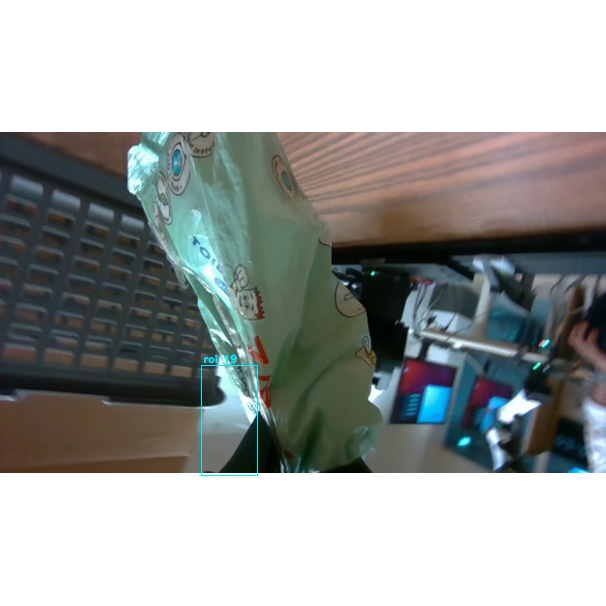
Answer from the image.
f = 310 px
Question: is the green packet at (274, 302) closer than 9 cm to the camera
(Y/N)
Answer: Y

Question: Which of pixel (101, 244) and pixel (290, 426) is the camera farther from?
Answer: pixel (101, 244)

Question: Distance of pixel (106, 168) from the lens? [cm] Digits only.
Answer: 36.5

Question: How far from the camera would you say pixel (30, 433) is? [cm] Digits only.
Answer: 68.7

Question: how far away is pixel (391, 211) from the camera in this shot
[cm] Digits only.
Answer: 28.3

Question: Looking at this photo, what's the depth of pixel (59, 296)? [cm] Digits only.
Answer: 35.3

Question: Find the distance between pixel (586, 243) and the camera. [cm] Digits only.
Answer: 22.7

